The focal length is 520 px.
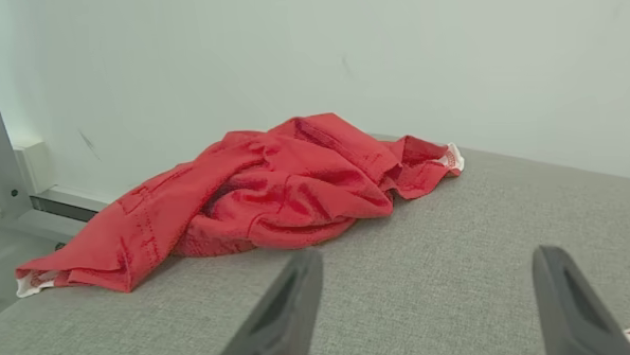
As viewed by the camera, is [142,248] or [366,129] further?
[366,129]

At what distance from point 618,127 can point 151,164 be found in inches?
28.05

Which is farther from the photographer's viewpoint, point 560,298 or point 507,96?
point 507,96

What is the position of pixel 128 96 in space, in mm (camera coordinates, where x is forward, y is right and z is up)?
(885, -282, 120)

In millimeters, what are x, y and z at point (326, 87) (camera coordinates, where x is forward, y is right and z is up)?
(741, 18, 122)

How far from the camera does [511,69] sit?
627 mm

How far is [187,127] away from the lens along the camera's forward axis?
860 mm

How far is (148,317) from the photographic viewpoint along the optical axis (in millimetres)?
300

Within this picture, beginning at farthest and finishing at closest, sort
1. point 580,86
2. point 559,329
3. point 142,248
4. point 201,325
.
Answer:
point 580,86 > point 142,248 > point 201,325 > point 559,329

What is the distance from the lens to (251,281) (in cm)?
31.8

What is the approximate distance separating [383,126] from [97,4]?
1.483 feet

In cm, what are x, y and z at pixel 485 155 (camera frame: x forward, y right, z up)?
(49.3, 16.5, 2.3)

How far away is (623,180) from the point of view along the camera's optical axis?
1.416ft

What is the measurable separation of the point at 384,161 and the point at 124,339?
0.194m

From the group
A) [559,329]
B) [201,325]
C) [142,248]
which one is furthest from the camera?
[142,248]

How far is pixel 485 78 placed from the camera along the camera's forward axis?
64.4 centimetres

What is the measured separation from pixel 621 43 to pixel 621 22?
0.023 meters

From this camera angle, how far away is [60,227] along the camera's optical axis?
0.947 meters

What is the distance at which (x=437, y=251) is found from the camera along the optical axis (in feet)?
1.075

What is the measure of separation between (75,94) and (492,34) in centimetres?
66.3

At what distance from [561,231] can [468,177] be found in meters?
0.113

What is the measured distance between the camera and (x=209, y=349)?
27.1cm
